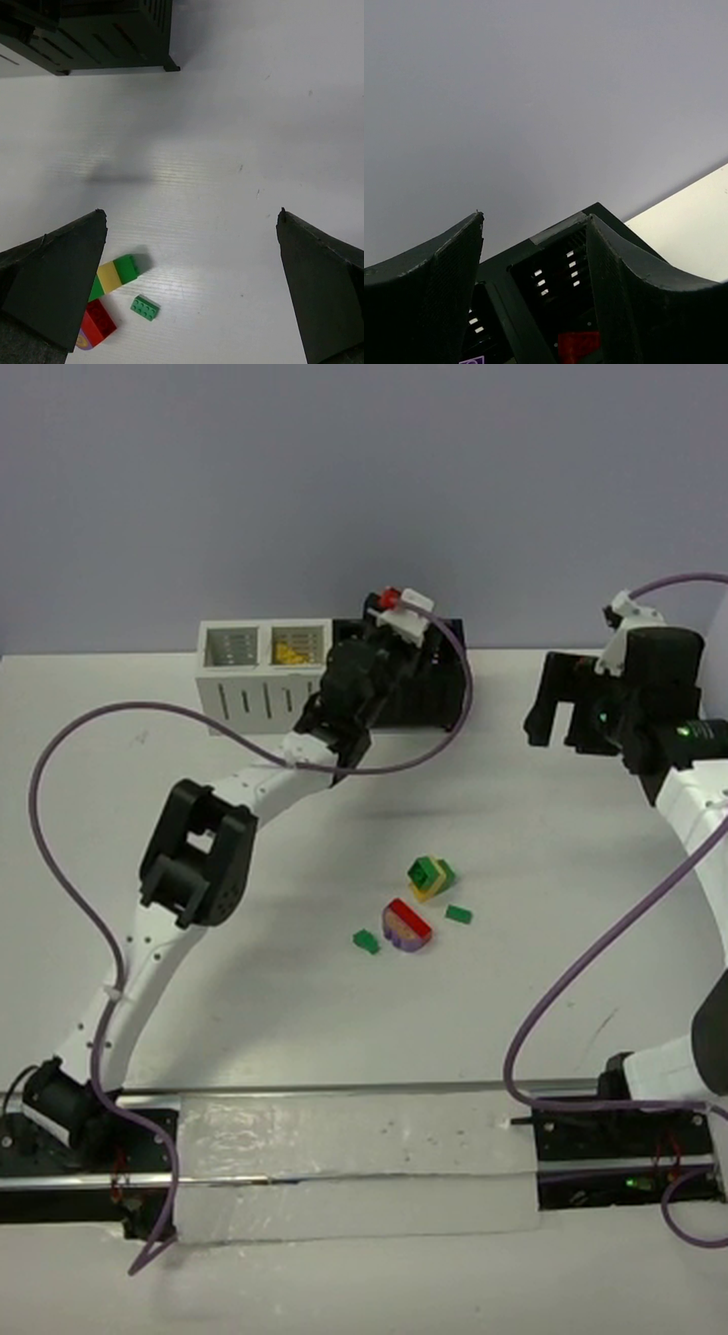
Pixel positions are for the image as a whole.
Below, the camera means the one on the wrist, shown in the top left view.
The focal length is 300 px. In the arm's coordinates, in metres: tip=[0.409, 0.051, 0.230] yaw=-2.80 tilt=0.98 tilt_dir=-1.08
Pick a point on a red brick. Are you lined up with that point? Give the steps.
Red brick: at (95, 322)
Where the gripper would land if lowered straight down: (240, 210)
Gap right in the image ≈ -0.174 m
Gap up in the image ≈ -0.138 m
Image right, in the arm's axes = (cos(yaw), sin(yaw)) = (cos(-2.80), sin(-2.80)) = (-0.942, -0.335)
Image up, in the arm's axes = (-sin(yaw), cos(yaw)) = (0.335, -0.942)
Move = gap right × image right + gap up × image up = -0.174 × (-0.942, -0.335) + (-0.138) × (0.335, -0.942) = (0.118, 0.188) m
New position = tip + move = (0.409, 0.051) + (0.118, 0.188) = (0.527, 0.239) m
Length of the move = √(0.118² + 0.188²) = 0.222 m
Lined up (within 0.02 m)? 0.222 ≥ 0.02, so no
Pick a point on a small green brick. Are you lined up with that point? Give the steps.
Small green brick: at (144, 307)
Where the gripper would land if lowered straight down: (240, 210)
Gap right in the image ≈ -0.120 m
Gap up in the image ≈ -0.122 m
Image right, in the arm's axes = (cos(yaw), sin(yaw)) = (cos(-2.80), sin(-2.80)) = (-0.942, -0.335)
Image up, in the arm's axes = (-sin(yaw), cos(yaw)) = (0.335, -0.942)
Move = gap right × image right + gap up × image up = -0.120 × (-0.942, -0.335) + (-0.122) × (0.335, -0.942) = (0.072, 0.155) m
New position = tip + move = (0.409, 0.051) + (0.072, 0.155) = (0.481, 0.206) m
Length of the move = √(0.072² + 0.155²) = 0.171 m
Lined up (within 0.02 m)? 0.171 ≥ 0.02, so no
